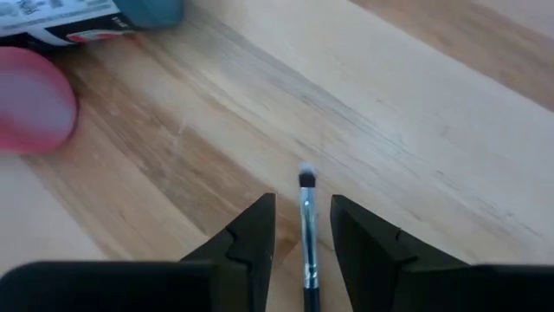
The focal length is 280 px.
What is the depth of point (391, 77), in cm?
12.7
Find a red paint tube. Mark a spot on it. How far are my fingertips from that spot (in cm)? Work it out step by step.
Where the fingertips would meet: at (304, 205), depth ≈ 10.9 cm
Red paint tube: at (31, 109), depth ≈ 13.1 cm
Forward = object depth − fingertip depth = 13.1 − 10.9 = 2.2 cm
Right of the fingertips ≈ -12.6 cm
Down from the fingertips ≈ -4.1 cm
Distance = √(forward² + right² + down²) = √(2.2² + (-12.6)² + (-4.1)²) = 13.4 cm
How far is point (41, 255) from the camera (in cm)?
15.0
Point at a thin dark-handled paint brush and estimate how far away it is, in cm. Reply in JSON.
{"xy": [306, 216], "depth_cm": 12.5}
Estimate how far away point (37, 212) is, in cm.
15.5
